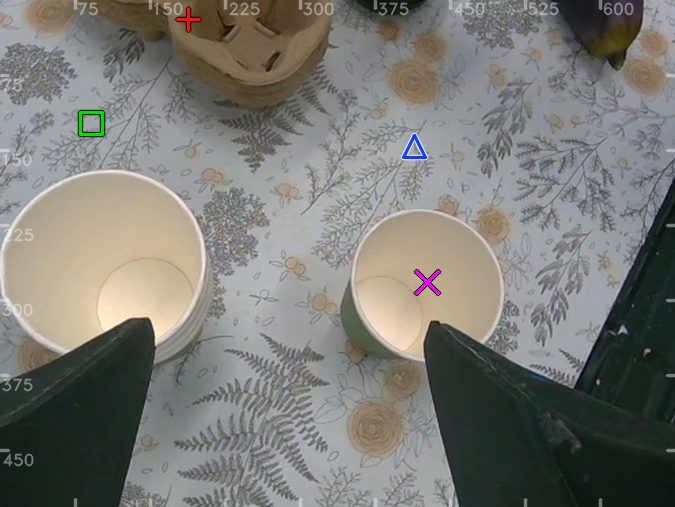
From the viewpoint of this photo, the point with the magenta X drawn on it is 387 millimetres away.
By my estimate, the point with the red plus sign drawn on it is 384 millimetres from the camera.
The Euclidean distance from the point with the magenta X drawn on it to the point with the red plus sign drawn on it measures 257 millimetres.
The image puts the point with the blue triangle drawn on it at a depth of 454 millimetres.
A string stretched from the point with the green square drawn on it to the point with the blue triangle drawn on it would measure 263 millimetres.
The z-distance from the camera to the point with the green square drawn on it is 411 millimetres.
